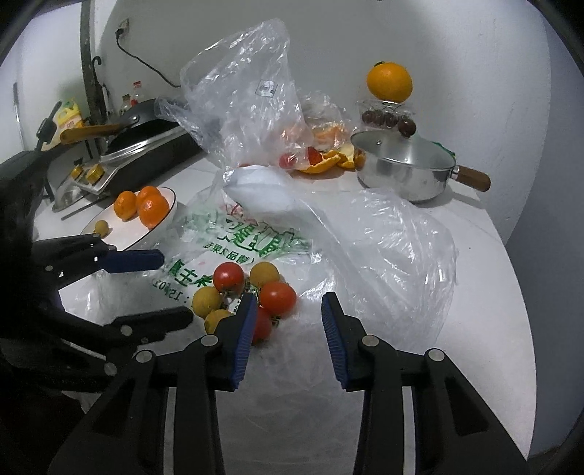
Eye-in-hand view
**From the camera, how far is the orange seen at x=390, y=82, in centimetres? Number only.**
32.1

**Which one's nearer, the pan seen at x=139, y=128 or the point at x=219, y=51?**
point at x=219, y=51

**Depth of the steel lidded pot seen at x=405, y=172 from the viewer, in centimetres? Number only.**
24.7

**ok so the point at x=122, y=349 and the point at x=418, y=226, which one is further away from the camera in this shot**
point at x=418, y=226

**What's the distance between the steel lidded pot seen at x=405, y=172 and the point at x=242, y=156, in centimetres? Number only.**
24.5

**Find out if the point at x=237, y=250 is farther than 42 cm from the camera
Reply YES or NO.**
NO.

**Check which of the point at x=131, y=235 and the point at x=242, y=156 is farther from the camera.**
point at x=242, y=156

**Please verify whether the lens is less than 5 cm from the point at x=348, y=327. Reply YES or NO.**
NO.

